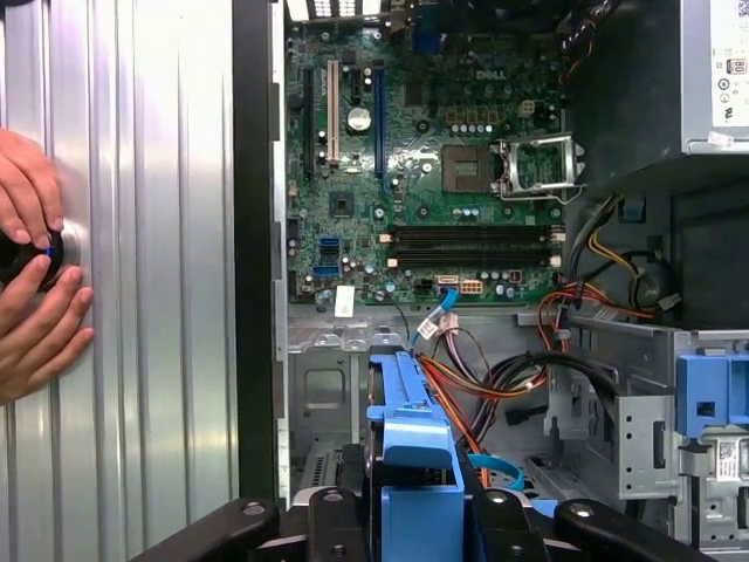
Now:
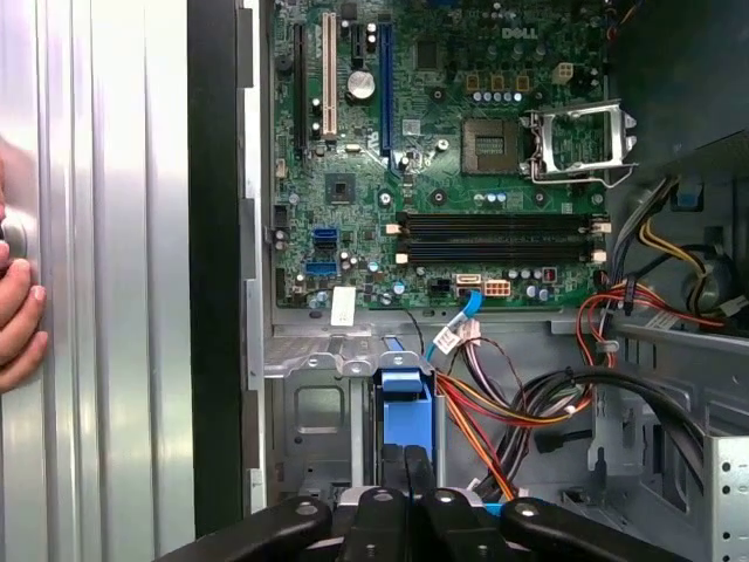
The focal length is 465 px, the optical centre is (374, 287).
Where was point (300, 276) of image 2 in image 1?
[308, 277]
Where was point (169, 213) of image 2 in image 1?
[198, 224]
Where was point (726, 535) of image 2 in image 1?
[628, 469]
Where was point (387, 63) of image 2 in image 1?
[381, 101]
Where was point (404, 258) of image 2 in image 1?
[394, 262]
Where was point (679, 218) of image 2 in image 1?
[625, 228]
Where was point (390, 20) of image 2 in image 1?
[383, 65]
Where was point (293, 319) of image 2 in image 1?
[303, 312]
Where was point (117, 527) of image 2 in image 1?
[155, 487]
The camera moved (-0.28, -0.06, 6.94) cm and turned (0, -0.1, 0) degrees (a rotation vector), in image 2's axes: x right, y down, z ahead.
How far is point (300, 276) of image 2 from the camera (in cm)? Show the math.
Same point in image 1: (308, 277)
Lens distortion: small
Corrected for the turn = (308, 277) rotated by (0, 0.1, 0) degrees = (309, 277)
Disparity in x = 309 - 300 = 9 px, too small to triangulate
Depth ≈ 32.4 cm
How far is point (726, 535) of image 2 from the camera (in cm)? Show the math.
Same point in image 1: (628, 469)
Lens distortion: small
Corrected for the turn = (628, 469) rotated by (0, 0.1, 0) degrees = (629, 469)
Disparity in x = 629 - 726 = -97 px
Pixels from centre = 629 - 374 = 255 px
Depth = (focal length · move right - pixels from centre · move ahead) / disparity = (465 · (-0.28) - 255 · 6.94) / (-97) = (-130.2 - 1769.7) / (-97) = -1899.9 / (-97) = 19.6 cm
